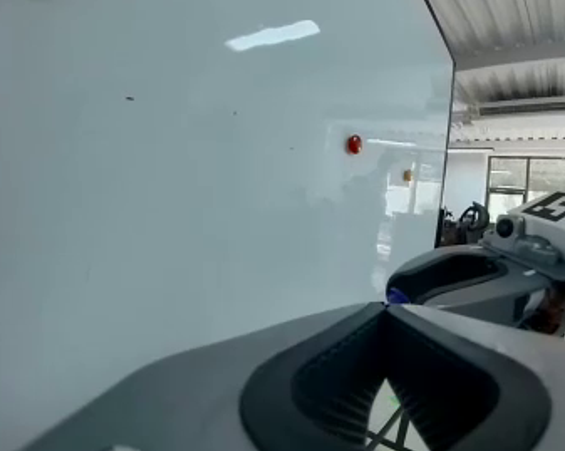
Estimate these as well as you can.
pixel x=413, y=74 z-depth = 0.47 m
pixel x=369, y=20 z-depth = 0.34 m
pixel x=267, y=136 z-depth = 0.28 m
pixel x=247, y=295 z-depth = 0.30 m
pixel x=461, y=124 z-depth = 3.32 m
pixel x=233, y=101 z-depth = 0.24 m
